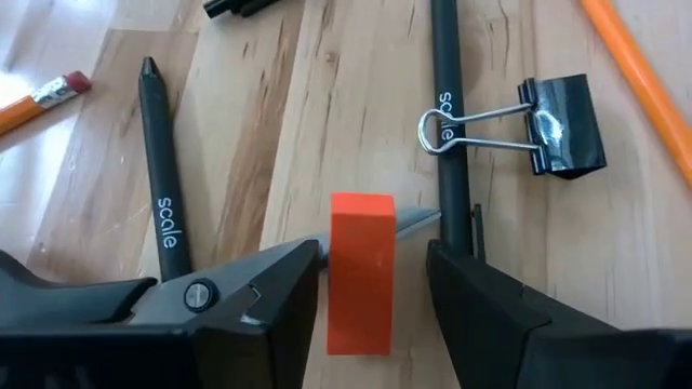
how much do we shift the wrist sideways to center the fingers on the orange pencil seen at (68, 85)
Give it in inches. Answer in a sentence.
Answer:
In the left-right direction, the orange pencil seen at (68, 85) is displaced from the claw by 4.9 inches left.
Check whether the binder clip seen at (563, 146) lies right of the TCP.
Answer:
yes
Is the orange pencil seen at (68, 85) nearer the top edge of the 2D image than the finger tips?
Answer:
Yes.
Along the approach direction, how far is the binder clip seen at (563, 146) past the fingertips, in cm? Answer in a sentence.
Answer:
The remaining forward travel before the fingers are even with the binder clip seen at (563, 146) is 1.4 centimetres.
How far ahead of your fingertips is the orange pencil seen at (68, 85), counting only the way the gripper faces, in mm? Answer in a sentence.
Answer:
The along-axis distance from the fingertips to the orange pencil seen at (68, 85) works out to 52 millimetres.
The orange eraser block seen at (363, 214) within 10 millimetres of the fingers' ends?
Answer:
no
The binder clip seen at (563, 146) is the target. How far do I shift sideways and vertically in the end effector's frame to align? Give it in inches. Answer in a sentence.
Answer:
In the end effector's frame, pointing the fingers straight at the binder clip seen at (563, 146) calls for a shift of 2.3 inches right and 1.3 inches up.
